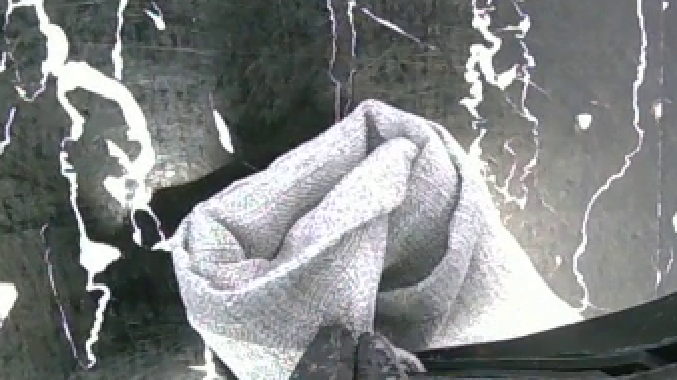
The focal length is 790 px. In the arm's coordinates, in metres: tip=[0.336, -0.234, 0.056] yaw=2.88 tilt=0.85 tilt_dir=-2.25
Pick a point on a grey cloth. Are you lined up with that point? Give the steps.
Grey cloth: pixel (370, 228)
Where the gripper would land if lowered vertically: (282, 310)
Gap right in the picture: about 0.003 m
Gap up in the picture: about 0.024 m
Picture right, in the arm's axes = (cos(yaw), sin(yaw)) = (cos(2.88), sin(2.88)) = (-0.966, 0.259)
Picture up, in the arm's axes = (-sin(yaw), cos(yaw)) = (-0.259, -0.966)
Move = gap right * picture right + gap up * picture up = 0.003 * (-0.966, 0.259) + 0.024 * (-0.259, -0.966) = (-0.009, -0.022) m
Target = tip + move = (0.336, -0.234) + (-0.009, -0.022) = (0.327, -0.256) m
Distance to move = sqrt((-0.009)^2 + (-0.022)^2) = 0.024 m
Lined up (within 0.02 m)? 0.024 >= 0.02, so no
